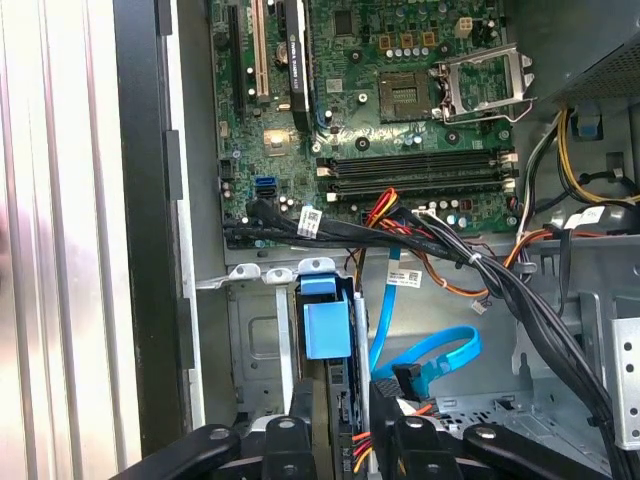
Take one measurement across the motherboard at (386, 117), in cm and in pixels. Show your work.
Physical span ~ 23.9 cm
Edges: (216, 117), (511, 117)
Span in the image = 511 - 216 = 295 px
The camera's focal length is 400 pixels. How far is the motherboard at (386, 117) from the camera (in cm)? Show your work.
Distance = focal length * physical span / span in the image = 400 * 23.9 / 295 = 32.4 cm
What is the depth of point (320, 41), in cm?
33.5
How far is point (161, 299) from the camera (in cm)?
17.3
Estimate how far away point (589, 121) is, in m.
0.34
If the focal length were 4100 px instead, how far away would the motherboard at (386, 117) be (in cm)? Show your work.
Distance = focal length * physical span / span in the image = 4100 * 23.9 / 295 = 332.2 cm
